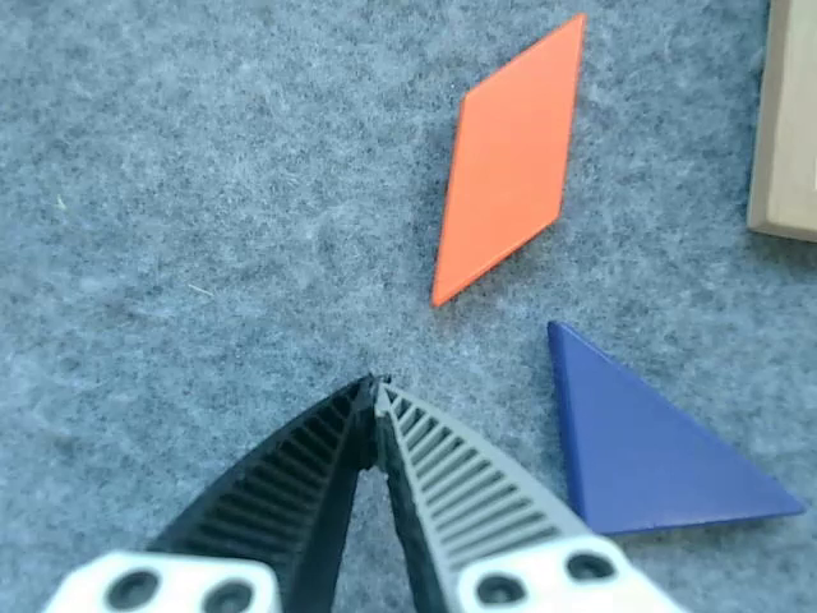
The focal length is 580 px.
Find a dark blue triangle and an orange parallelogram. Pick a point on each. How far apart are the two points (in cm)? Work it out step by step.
Dark blue triangle: pixel (633, 448), depth: about 12.1 cm
Orange parallelogram: pixel (511, 161), depth: about 12.6 cm
Offset in the image plane: about 6.6 cm
Depth offset = 12.6 - 12.1 = 0.5 cm
Distance = sqrt(offset in the image plane^2 + depth offset^2) = sqrt(6.6^2 + 0.5^2) = 6.6 cm
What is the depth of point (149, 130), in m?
0.137
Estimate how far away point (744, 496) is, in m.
0.119
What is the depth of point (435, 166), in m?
0.135
